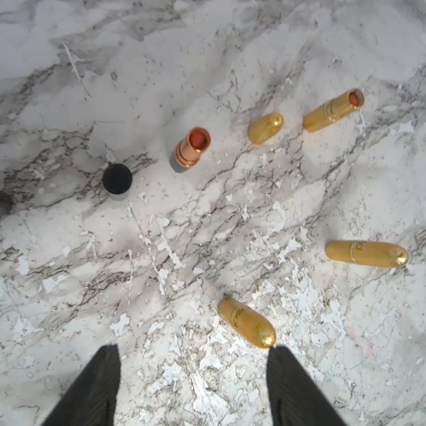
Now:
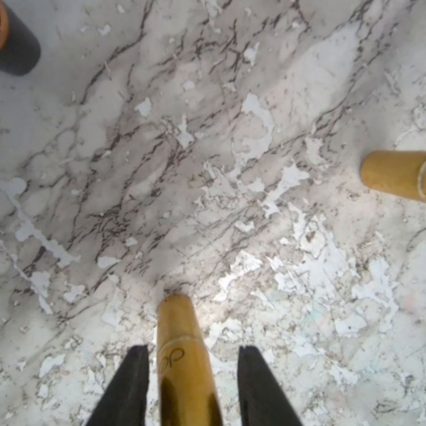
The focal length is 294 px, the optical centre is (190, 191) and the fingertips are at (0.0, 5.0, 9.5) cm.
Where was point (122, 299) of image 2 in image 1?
[201, 294]
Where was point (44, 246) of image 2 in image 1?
[169, 255]
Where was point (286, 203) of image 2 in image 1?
[289, 258]
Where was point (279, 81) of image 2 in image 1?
[290, 198]
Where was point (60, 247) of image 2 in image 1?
[177, 257]
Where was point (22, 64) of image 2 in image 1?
[182, 168]
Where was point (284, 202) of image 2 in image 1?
[288, 257]
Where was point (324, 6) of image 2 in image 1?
[311, 170]
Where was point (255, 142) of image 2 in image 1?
[277, 224]
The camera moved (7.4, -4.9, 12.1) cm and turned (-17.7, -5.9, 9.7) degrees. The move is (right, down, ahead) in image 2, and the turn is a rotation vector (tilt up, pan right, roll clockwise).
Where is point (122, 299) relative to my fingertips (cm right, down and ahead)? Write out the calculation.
In image 1: (201, 294)
Lens distortion: small
Without the rotation = (201, 294) rotated by (17.7, 5.9, -9.7) degrees = (239, 195)
Parallax in x = 239 - 122 = 117 px
Pixels from centre = 239 - 190 = 49 px
Depth = (focal length · move right - pixels from centre · move ahead) / parallax = (294 · 7.4 - 49 · 12.1) / 117 = (2175.6 - 592.9) / 117 = 1582.7 / 117 = 13.5 cm
Right of the camera ≈ -3.1 cm
Down from the camera ≈ 4.7 cm
From the fingertips = (right, down, depth) - fingertips = (-3.1, 4.7, 13.5) - (0.0, 5.0, 9.5) = (-3.1, -0.3, 4.0) cm
Between the fingers? no
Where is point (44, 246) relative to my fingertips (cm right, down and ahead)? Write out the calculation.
In image 1: (169, 255)
Lens distortion: small
Without the rotation = (169, 255) rotated by (17.7, 5.9, -9.7) degrees = (203, 163)
Parallax in x = 203 - 44 = 159 px
Pixels from centre = 203 - 190 = 13 px
Depth = (focal length · move right - pixels from centre · move ahead) / parallax = (294 · 7.4 - 13 · 12.1) / 159 = (2175.6 - 157.3) / 159 = 2018.3 / 159 = 12.7 cm
Right of the camera ≈ -6.3 cm
Down from the camera ≈ 2.2 cm
From the fingertips = (right, down, depth) - fingertips = (-6.3, 2.2, 12.7) - (0.0, 5.0, 9.5) = (-6.3, -2.8, 3.2) cm
Between the fingers? no
